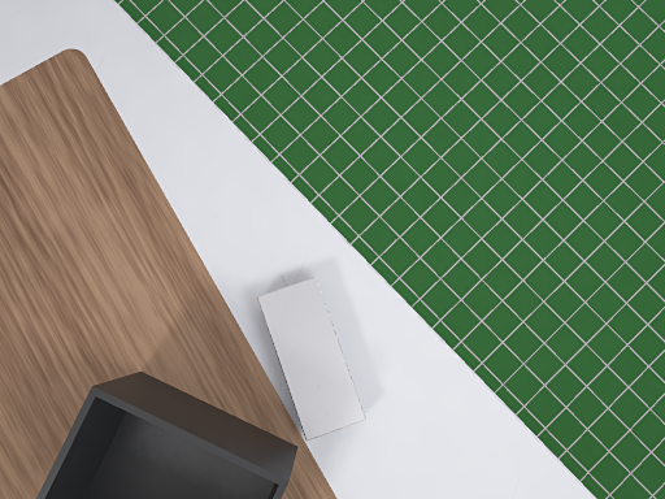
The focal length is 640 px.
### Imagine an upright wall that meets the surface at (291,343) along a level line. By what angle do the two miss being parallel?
90°

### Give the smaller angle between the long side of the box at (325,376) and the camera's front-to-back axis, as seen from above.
20°

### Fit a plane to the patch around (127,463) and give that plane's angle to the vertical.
90°

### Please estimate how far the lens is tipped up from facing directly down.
6°

